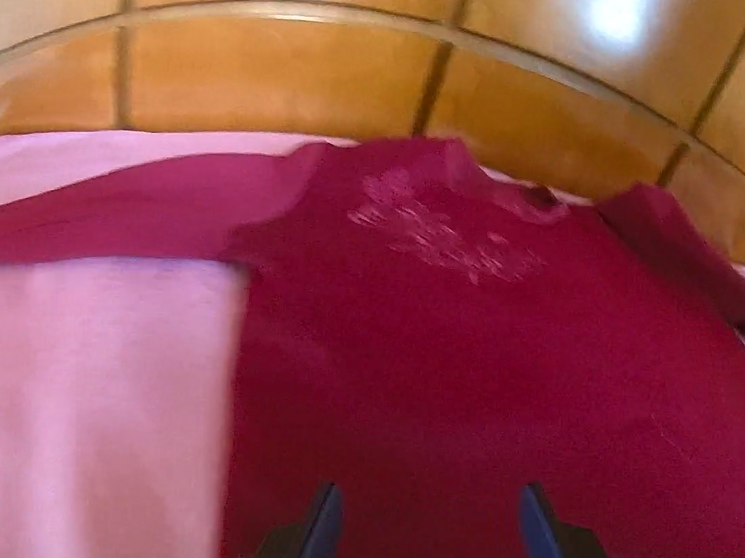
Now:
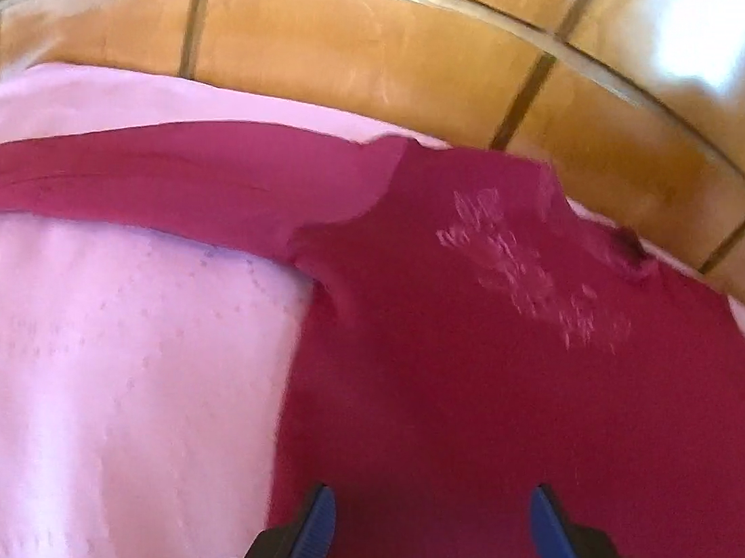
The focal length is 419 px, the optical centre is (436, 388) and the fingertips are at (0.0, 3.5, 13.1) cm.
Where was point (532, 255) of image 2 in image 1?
[440, 217]
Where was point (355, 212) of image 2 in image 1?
[281, 210]
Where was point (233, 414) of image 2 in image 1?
[196, 394]
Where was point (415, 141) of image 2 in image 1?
[329, 144]
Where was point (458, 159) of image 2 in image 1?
[366, 152]
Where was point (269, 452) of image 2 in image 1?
[227, 422]
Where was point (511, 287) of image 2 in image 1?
[420, 246]
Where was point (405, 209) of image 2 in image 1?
[324, 200]
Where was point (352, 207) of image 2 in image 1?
[278, 207]
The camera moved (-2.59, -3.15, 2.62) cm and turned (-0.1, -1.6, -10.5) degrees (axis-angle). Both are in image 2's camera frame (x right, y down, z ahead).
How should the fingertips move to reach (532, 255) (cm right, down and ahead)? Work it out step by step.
Match in image 1: (440, 217)
Lens distortion: small
Corrected for the turn = (440, 217) rotated by (0.1, 1.6, 10.5) degrees = (483, 221)
Shift in x = 483 - 532 = -49 px
Pixels from centre = 483 - 436 = 47 px
Depth = (focal length * move right - pixels from centre * move ahead) / shift = (419 * (-2.59) - 47 * 2.62) / (-49) = (-1085.21 - 123.14) / (-49) = -1208.35 / (-49) = 24.7 cm
Right of the camera: about 6.0 cm
Down from the camera: about -8.3 cm
Offset = (right, down, depth) - fingertips = (6.0, -8.3, 24.7) - (0.0, 3.5, 13.1) = (6.0, -11.8, 11.6) cm
Between the fingers? no
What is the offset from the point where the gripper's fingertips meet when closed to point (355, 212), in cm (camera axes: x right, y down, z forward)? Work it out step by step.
Match in image 1: (281, 210)
Lens distortion: too large to triangulate
Depth: about 21.2 cm
Right of the camera: about -4.4 cm
Down from the camera: about -9.6 cm
Offset = (right, down, depth) - fingertips = (-4.4, -9.6, 21.2) - (0.0, 3.5, 13.1) = (-4.4, -13.1, 8.1) cm
Between the fingers? no
